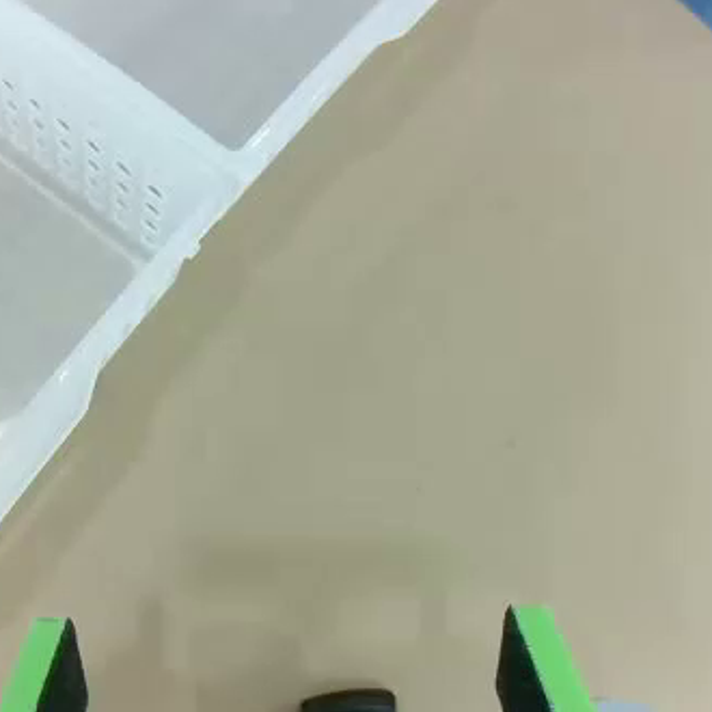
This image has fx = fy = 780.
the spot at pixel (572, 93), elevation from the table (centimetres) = 0.0
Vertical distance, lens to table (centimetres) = 26.4
